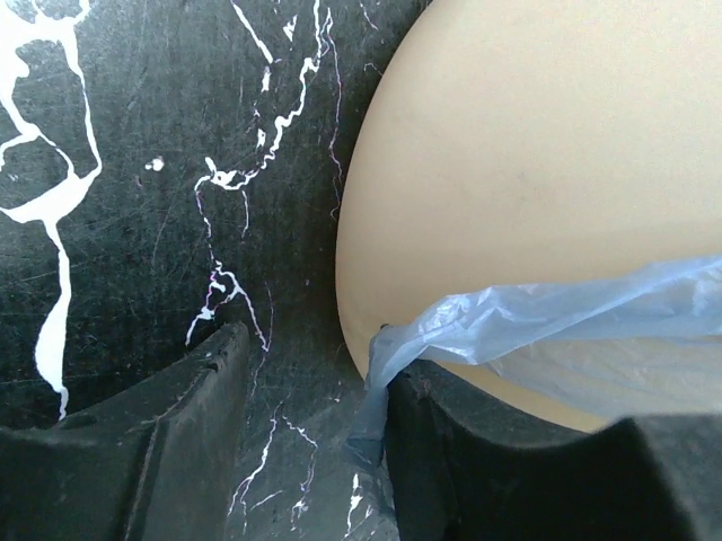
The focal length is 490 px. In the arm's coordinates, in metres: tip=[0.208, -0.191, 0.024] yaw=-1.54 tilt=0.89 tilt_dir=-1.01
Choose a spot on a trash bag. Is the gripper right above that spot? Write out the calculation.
Trash bag: pixel (675, 337)
Spot straight below the gripper: (271, 313)
Gap right in the image ≈ 0.039 m
Gap up in the image ≈ 0.019 m, after correcting for the viewing angle (in raw pixels, the point is below the landing spot)
Image right, in the arm's axes = (cos(yaw), sin(yaw)) = (cos(-1.54), sin(-1.54)) = (0.031, -1.000)
Image up, in the arm's axes = (-sin(yaw), cos(yaw)) = (1.000, 0.031)
Move = gap right × image right + gap up × image up = 0.039 × (0.031, -1.000) + 0.019 × (1.000, 0.031) = (0.020, -0.038) m
Goal = tip + move = (0.208, -0.191) + (0.020, -0.038) = (0.228, -0.229) m
Distance to move = √(0.020² + (-0.038)²) = 0.043 m
Lined up (within 0.02 m)? 0.043 ≥ 0.02, so no
